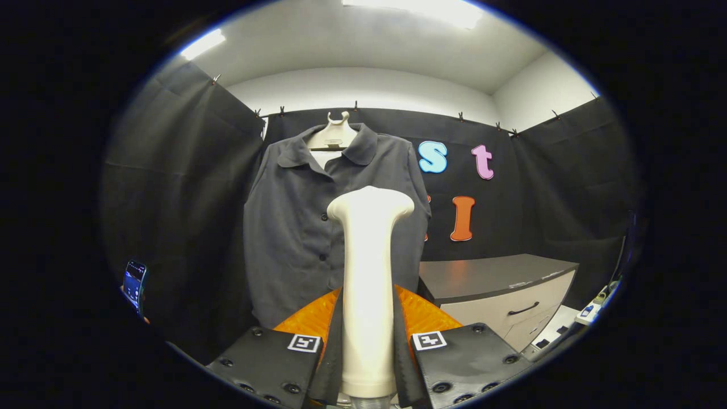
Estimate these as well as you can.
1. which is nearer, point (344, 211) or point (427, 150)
point (344, 211)
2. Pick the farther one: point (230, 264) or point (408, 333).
point (230, 264)
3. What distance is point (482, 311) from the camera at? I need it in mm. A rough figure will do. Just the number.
289
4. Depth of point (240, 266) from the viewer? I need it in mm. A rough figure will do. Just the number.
861
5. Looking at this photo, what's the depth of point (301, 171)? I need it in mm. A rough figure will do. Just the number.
418
